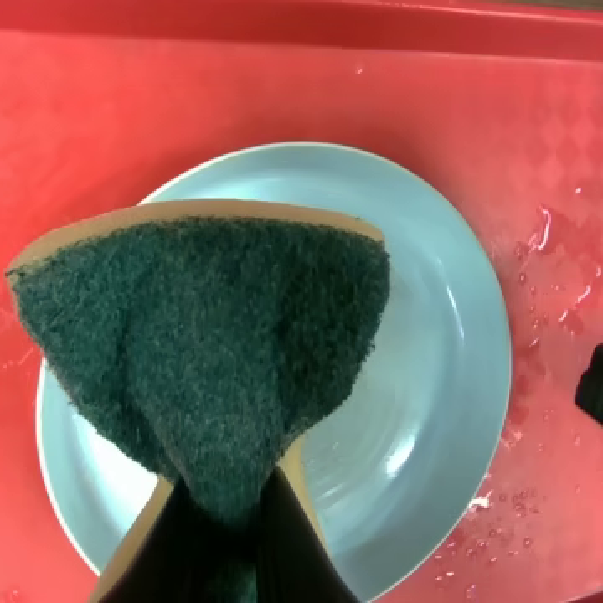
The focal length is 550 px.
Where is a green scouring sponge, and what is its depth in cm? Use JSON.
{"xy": [198, 302], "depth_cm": 7.5}
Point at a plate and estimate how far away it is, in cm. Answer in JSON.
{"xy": [399, 451], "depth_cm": 23.6}
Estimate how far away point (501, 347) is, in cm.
22.5
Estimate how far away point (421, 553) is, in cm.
22.8
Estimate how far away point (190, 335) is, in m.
0.08
